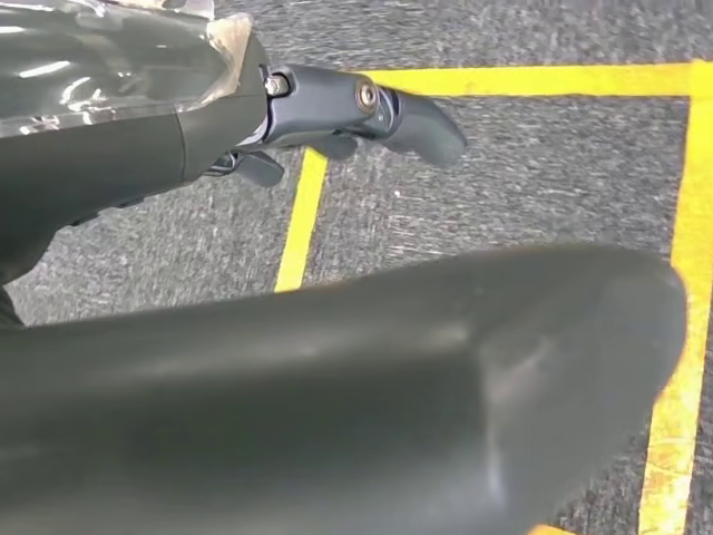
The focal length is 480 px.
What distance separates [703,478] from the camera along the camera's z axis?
447mm

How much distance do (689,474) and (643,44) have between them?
44.5cm

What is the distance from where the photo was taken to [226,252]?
66.4 centimetres

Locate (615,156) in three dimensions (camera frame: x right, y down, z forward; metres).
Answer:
(0.277, -0.119, 0.520)

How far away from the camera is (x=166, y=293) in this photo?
2.254 ft

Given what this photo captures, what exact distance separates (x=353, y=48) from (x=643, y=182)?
15.60 inches

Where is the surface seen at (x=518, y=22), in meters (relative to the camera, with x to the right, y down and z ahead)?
(0.194, -0.294, 0.581)

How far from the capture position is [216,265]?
2.182ft

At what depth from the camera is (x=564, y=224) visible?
0.525 metres

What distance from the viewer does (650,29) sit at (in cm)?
53.0

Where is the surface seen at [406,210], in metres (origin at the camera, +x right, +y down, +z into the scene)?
(0.060, -0.070, 0.589)

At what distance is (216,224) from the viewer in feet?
2.223

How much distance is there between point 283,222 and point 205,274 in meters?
0.137

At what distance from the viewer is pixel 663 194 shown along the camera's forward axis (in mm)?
499

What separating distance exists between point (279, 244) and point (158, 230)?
20.9 centimetres

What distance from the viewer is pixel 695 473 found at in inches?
17.71

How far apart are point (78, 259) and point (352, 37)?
0.544 metres
